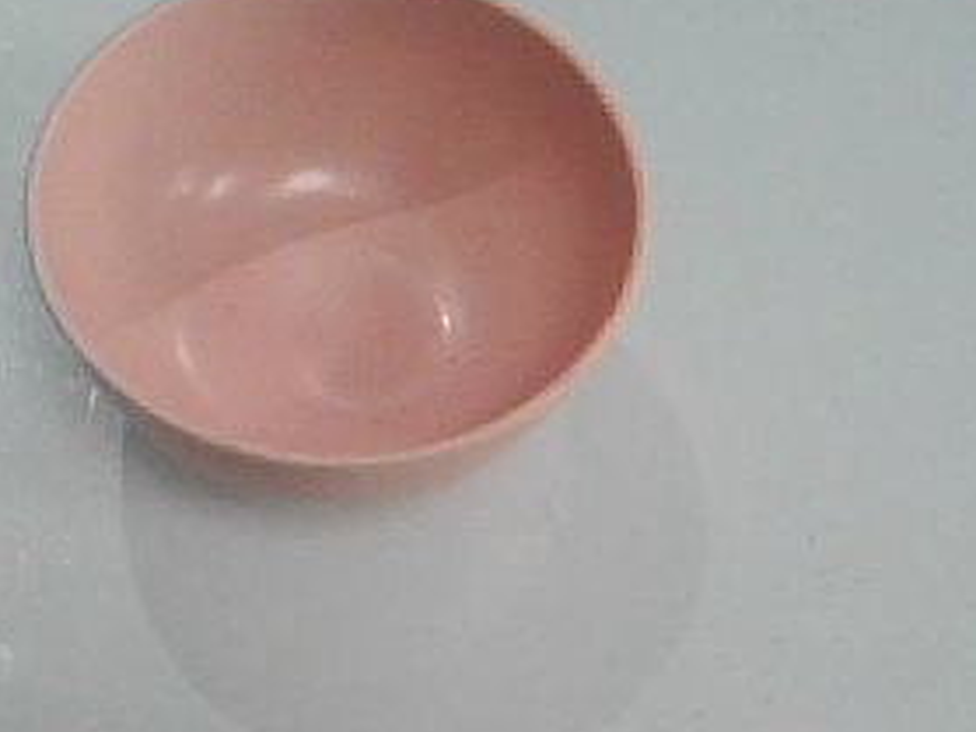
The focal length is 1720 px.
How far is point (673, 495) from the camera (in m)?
0.410
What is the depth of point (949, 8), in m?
0.483
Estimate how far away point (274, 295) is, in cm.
41.9
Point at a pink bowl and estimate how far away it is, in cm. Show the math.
Position in the image: (334, 197)
Opposite edges: (29, 217), (638, 217)
Apparent size = 638 - 29 = 609 px
Actual size ~ 13.5 cm
Distance from the camera = focal length * actual size / apparent size = 1720 * 13.5 / 609 = 38.1 cm
